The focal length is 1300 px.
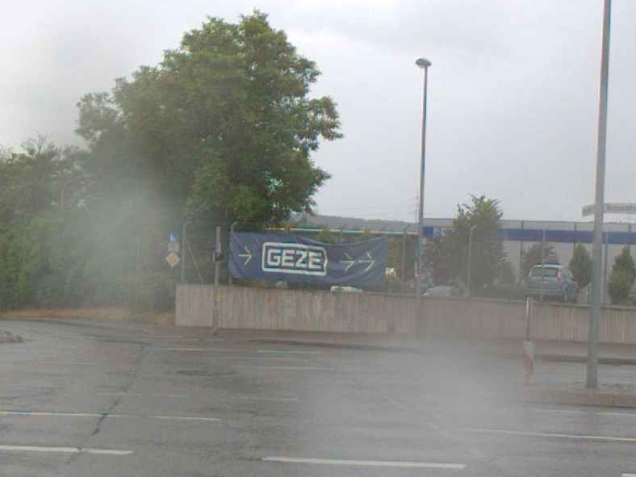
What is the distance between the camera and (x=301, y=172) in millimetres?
49362

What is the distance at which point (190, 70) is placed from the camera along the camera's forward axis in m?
49.4

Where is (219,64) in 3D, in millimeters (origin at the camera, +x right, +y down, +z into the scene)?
(-3545, -5976, 47267)

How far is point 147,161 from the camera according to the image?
51.3m

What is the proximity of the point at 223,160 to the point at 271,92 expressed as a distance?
120 inches

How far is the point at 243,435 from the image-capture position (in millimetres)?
13599

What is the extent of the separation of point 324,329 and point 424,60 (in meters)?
9.01

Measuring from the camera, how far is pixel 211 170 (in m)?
48.1

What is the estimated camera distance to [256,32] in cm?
4871

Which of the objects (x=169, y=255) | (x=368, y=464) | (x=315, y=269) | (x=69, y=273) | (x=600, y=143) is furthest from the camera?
(x=69, y=273)

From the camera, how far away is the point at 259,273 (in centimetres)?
4443

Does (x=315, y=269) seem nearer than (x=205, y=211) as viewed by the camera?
Yes

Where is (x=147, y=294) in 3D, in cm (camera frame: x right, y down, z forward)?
(-727, 225, 5539)

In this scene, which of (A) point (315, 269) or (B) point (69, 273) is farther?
(B) point (69, 273)

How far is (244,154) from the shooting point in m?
48.1

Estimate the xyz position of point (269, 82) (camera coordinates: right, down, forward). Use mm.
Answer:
(-1808, -5480, 48315)

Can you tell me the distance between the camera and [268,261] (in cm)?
4415

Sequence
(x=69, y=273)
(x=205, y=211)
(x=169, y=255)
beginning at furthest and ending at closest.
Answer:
(x=69, y=273), (x=205, y=211), (x=169, y=255)

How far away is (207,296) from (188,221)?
9.81 meters

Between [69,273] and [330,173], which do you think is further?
[69,273]

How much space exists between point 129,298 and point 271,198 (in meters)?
12.9

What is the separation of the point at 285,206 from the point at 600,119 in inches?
1181

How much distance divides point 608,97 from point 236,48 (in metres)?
30.6
